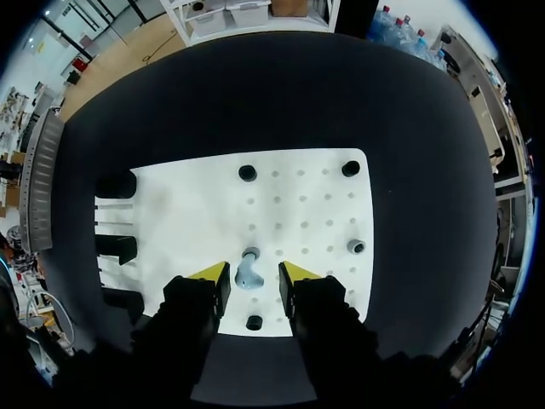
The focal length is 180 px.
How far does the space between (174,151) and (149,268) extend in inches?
4.52

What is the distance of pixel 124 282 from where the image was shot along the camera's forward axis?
138 mm

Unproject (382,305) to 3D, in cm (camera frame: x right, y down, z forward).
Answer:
(11.5, 10.2, 11.9)

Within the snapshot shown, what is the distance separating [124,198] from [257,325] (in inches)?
6.77

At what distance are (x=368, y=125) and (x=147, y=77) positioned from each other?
28.5 cm

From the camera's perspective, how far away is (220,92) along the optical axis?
155 mm

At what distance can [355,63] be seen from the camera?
14.6 cm

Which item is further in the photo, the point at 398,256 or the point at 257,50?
the point at 257,50

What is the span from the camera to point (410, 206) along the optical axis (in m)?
0.126

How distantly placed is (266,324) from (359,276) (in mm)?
86

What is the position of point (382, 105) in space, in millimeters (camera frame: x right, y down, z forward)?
(127, -98, 138)

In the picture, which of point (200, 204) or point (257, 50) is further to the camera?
point (257, 50)

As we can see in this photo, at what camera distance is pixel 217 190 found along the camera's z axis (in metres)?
0.139

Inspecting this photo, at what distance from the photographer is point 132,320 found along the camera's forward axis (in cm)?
10.4

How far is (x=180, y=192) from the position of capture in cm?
14.2

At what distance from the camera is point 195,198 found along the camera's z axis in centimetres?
14.0

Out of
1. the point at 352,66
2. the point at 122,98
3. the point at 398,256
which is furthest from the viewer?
the point at 122,98

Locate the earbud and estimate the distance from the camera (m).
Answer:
[249,273], 0.100 m
